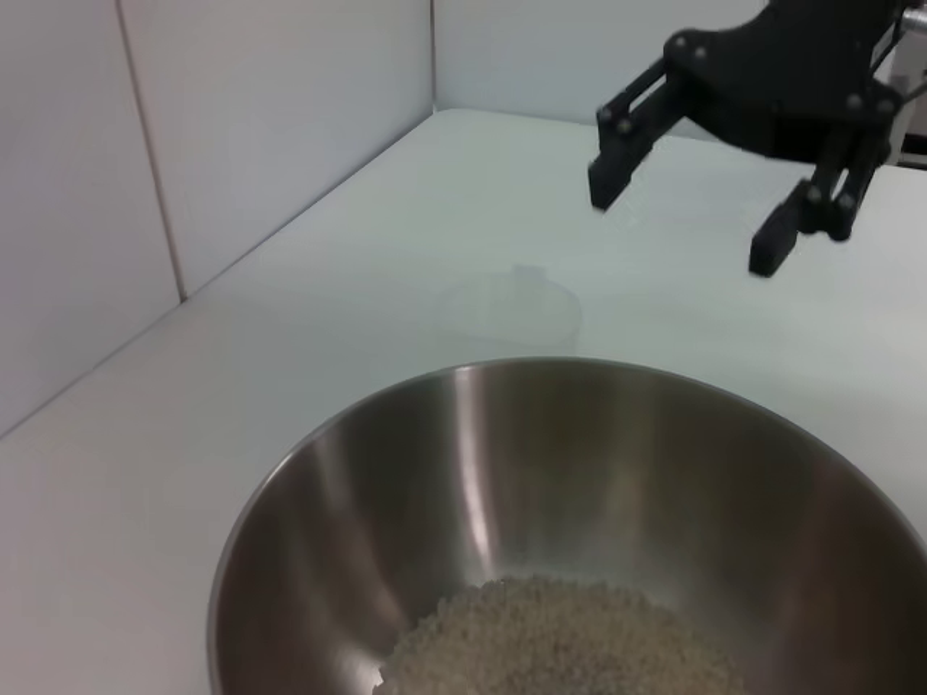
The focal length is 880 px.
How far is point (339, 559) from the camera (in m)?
0.336
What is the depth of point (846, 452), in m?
0.442
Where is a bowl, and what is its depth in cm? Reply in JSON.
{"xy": [580, 479], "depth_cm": 37.8}
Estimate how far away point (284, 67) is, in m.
0.614
